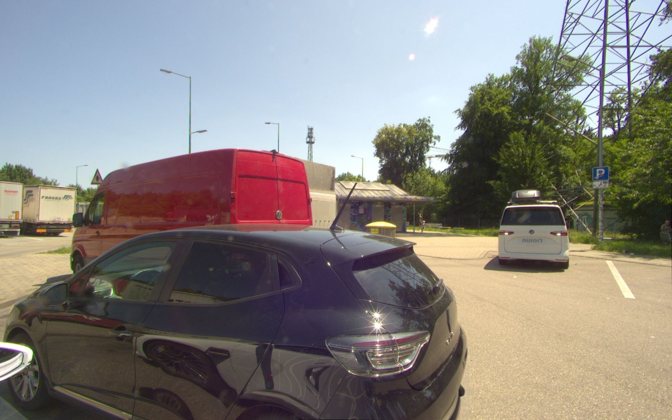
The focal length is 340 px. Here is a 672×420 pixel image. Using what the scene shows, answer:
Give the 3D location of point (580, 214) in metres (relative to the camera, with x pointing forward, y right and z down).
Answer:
(38.02, 27.00, -0.23)

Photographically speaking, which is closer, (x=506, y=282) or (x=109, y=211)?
(x=109, y=211)

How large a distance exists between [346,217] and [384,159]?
4167 cm

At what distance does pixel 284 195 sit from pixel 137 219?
2.98 m

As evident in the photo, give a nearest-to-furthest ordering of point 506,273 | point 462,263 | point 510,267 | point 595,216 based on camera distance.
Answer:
point 506,273
point 510,267
point 462,263
point 595,216

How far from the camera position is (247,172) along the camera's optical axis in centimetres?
509

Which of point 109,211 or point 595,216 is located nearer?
point 109,211

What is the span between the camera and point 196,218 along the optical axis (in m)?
5.29

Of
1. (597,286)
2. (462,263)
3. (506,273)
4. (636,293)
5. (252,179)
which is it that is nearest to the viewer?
(252,179)

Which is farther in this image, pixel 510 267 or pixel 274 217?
pixel 510 267

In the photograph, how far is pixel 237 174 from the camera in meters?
4.98

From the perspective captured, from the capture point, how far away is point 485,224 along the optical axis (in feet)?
167

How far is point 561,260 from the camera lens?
9.65 metres

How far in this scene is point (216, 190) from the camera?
507cm

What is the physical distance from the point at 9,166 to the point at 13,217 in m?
58.0

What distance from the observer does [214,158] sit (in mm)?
5165

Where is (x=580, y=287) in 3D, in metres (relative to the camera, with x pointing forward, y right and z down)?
(7.36, 5.23, 1.47)

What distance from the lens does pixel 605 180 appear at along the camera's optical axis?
51.2 feet

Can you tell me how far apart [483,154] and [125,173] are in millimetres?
53835

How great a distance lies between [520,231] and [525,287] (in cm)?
309

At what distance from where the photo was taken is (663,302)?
613 cm

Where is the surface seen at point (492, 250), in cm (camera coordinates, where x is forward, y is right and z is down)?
(1575, 718, 152)

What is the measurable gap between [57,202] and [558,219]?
34.4 m
